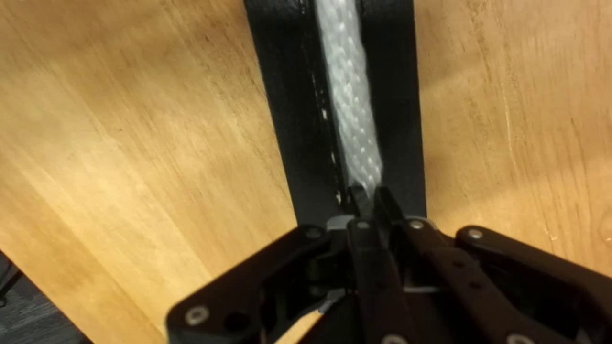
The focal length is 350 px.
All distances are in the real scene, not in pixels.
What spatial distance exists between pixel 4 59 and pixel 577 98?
34.1 centimetres

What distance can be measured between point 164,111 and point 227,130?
0.134 feet

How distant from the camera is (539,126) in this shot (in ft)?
0.69

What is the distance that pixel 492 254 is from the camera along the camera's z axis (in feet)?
0.36

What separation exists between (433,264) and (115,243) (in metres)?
0.25

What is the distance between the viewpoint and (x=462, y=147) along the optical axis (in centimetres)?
21.9

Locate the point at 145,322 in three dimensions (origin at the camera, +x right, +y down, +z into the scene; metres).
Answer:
(-0.140, 0.128, 0.303)

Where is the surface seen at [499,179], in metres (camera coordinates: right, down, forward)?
(0.124, 0.004, 0.227)

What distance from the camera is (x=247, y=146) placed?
9.00 inches

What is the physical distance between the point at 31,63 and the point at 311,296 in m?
0.22

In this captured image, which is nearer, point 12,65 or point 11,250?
point 12,65

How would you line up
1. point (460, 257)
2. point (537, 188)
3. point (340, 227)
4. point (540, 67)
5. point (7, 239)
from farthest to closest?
point (7, 239) > point (537, 188) > point (540, 67) > point (340, 227) > point (460, 257)

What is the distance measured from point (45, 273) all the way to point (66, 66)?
6.92 inches

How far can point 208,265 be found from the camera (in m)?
0.27

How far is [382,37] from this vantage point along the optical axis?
14.4cm

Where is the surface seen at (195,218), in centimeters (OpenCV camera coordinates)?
(-8.2, 3.2, 25.4)

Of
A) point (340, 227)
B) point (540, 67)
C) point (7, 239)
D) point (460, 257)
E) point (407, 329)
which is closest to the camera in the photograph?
point (407, 329)

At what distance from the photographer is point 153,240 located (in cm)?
26.5

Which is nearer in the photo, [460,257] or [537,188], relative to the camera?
[460,257]

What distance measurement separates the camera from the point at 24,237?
27.0cm

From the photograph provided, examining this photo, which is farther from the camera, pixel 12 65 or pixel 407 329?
pixel 12 65

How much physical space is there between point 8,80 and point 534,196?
343 mm

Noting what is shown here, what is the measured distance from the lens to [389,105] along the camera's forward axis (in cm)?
15.3
